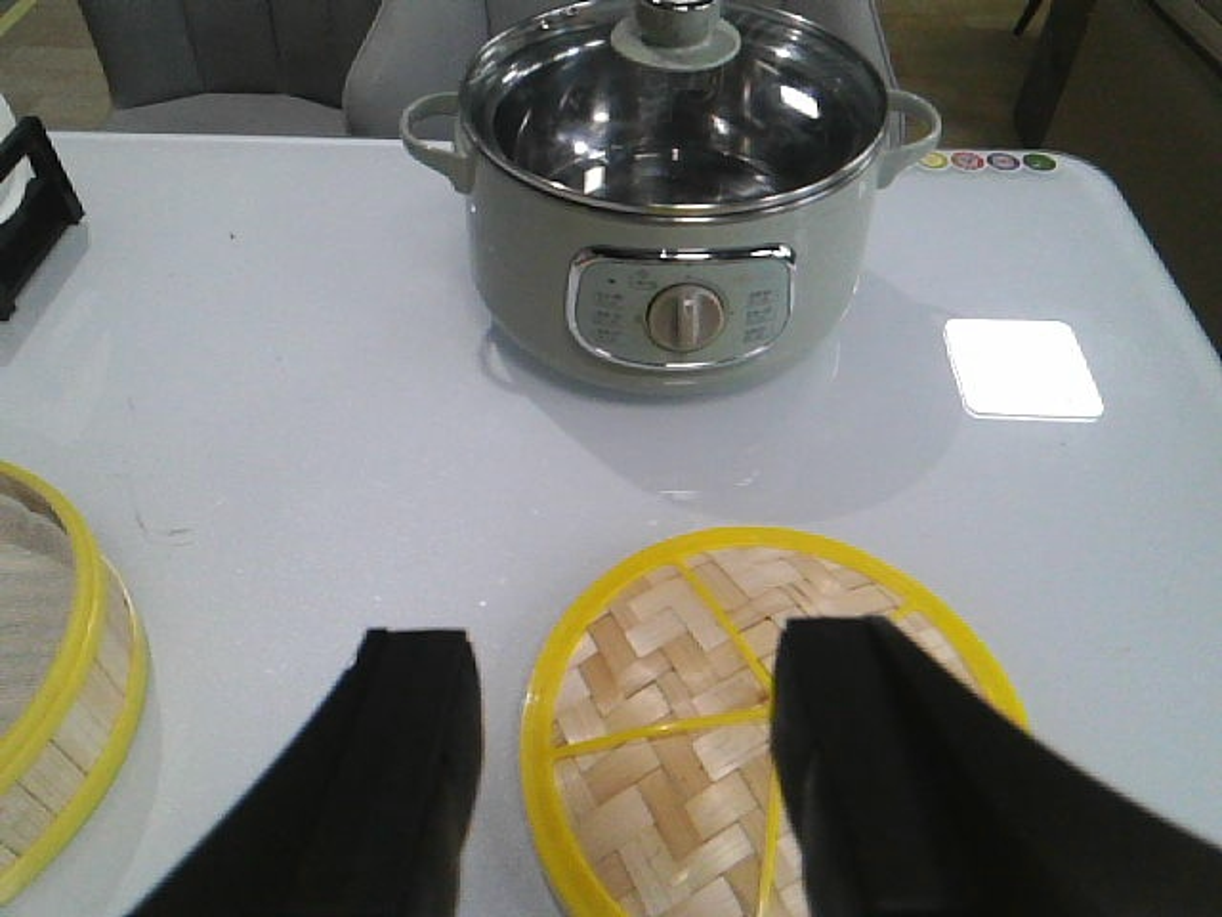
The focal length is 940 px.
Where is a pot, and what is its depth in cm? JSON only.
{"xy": [715, 214], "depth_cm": 45.9}
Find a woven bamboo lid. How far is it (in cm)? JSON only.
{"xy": [655, 810], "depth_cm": 37.8}
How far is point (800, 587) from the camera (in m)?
0.448
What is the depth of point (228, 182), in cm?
72.2
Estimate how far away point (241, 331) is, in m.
0.606
